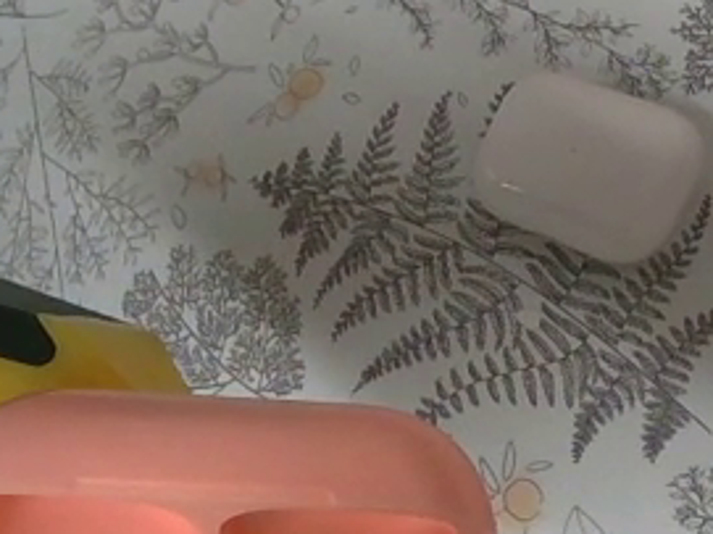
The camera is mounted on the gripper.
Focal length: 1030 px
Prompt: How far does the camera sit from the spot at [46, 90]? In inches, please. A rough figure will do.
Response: 16 in

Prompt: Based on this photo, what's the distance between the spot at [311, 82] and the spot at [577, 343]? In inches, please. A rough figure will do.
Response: 5 in

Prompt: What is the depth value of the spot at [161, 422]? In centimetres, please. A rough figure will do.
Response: 11 cm

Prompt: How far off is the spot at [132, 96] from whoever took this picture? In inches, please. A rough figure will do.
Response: 15 in

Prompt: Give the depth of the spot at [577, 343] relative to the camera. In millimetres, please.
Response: 272 mm

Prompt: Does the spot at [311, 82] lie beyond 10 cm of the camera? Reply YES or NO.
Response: YES

